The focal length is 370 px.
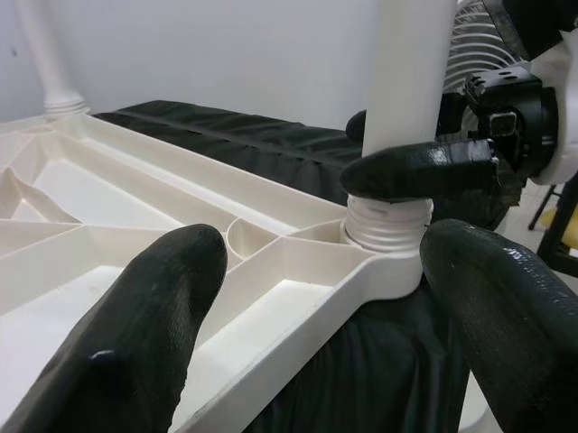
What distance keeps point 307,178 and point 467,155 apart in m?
0.19

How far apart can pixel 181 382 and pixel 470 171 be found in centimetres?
15.2

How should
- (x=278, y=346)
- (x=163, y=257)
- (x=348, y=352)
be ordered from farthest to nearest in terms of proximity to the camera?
1. (x=348, y=352)
2. (x=278, y=346)
3. (x=163, y=257)

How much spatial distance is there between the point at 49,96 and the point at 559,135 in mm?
507

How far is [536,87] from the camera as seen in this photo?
0.17 meters

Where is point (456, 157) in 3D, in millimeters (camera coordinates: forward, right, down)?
(170, 77, -28)

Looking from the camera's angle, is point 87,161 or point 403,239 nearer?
point 403,239

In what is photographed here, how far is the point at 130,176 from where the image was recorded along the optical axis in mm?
327

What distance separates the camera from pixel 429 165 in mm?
172

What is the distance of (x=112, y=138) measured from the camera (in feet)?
1.31

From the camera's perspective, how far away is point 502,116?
17.5cm

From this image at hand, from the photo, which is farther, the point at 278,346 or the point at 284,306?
the point at 284,306

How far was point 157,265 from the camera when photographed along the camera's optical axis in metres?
0.07

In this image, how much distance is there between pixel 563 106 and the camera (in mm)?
167

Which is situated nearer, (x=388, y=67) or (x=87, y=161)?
(x=388, y=67)

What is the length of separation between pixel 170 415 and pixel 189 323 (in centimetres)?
1.7

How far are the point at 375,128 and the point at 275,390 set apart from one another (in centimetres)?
13.5

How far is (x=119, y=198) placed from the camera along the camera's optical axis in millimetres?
308

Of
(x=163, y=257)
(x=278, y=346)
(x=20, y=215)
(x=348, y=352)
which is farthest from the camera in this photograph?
(x=20, y=215)

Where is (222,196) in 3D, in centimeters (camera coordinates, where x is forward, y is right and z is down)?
(30.4, -5.6, -1.7)

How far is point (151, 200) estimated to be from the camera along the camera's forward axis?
30.3 centimetres

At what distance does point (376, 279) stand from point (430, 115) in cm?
9.1

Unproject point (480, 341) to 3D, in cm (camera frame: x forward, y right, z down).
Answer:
(7.4, 3.8, 2.5)
